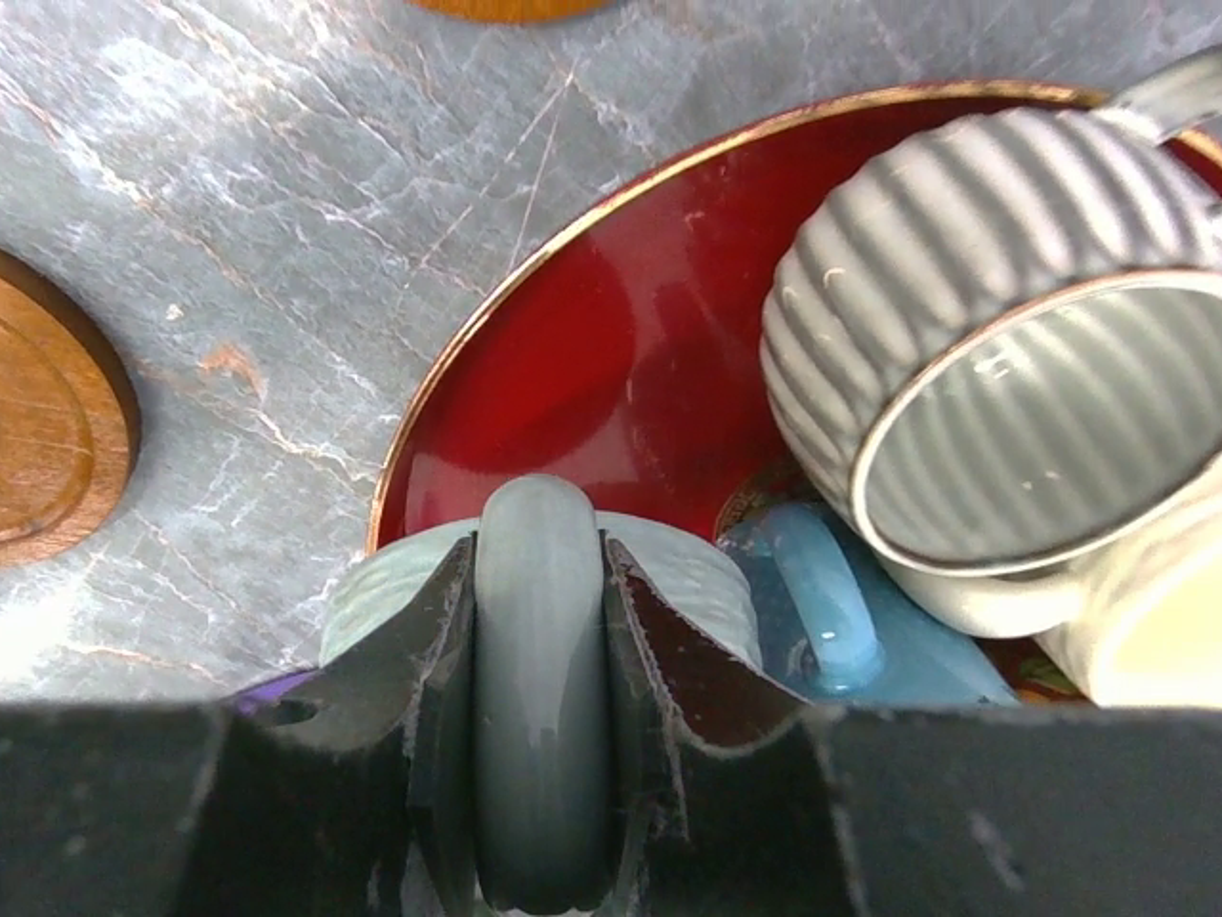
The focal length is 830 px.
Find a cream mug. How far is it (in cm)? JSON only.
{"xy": [1024, 352], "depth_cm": 23.4}
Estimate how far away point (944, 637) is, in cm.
22.0
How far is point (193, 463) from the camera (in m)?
0.251
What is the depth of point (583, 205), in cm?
21.7
